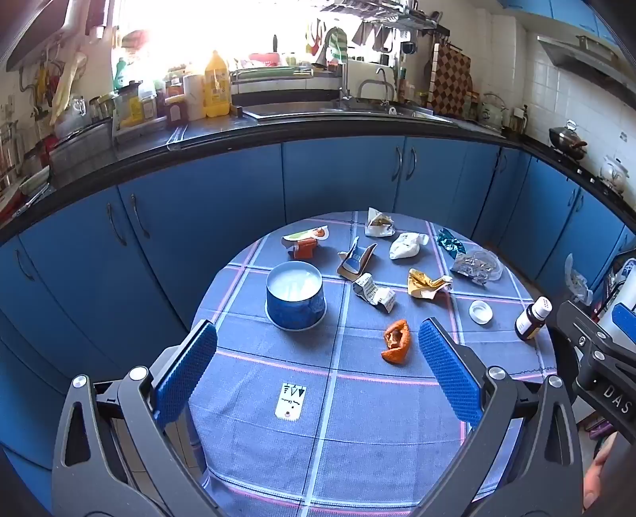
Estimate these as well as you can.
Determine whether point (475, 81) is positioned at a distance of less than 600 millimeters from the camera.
no
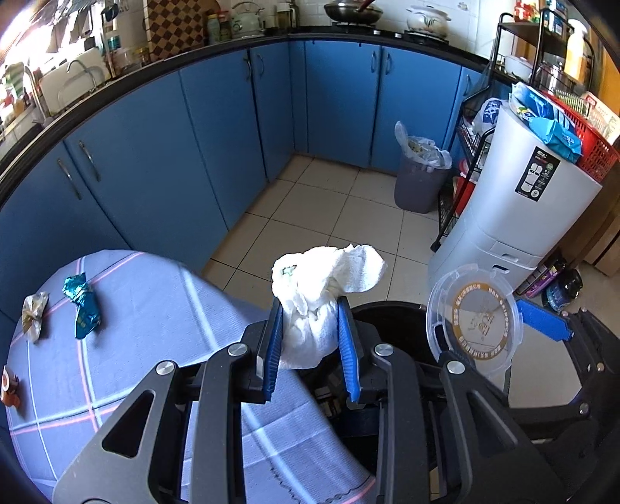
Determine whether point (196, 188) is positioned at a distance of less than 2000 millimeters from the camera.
yes
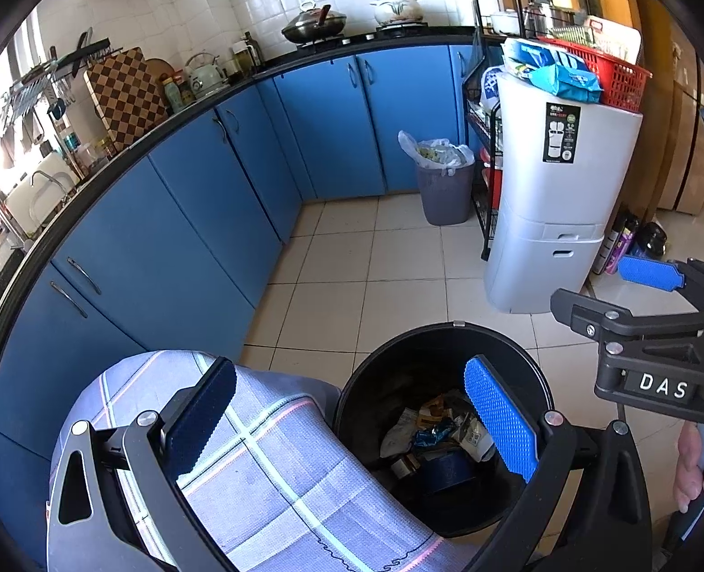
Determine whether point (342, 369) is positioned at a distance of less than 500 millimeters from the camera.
no
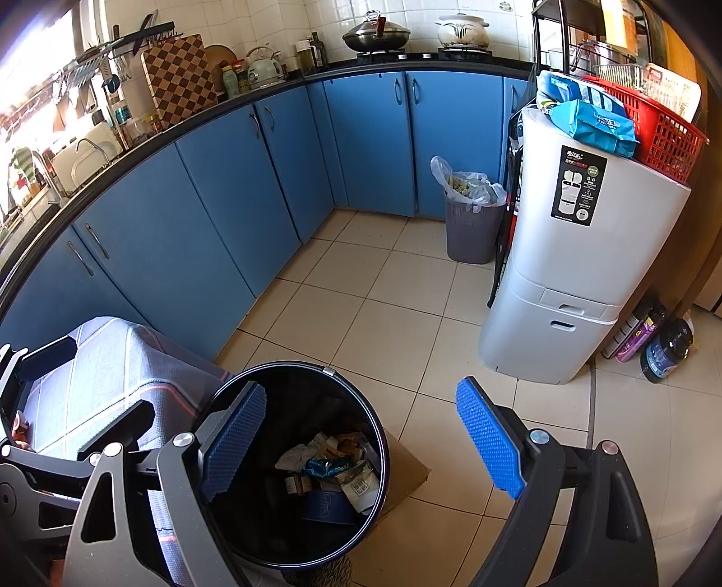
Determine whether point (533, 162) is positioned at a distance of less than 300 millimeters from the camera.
no
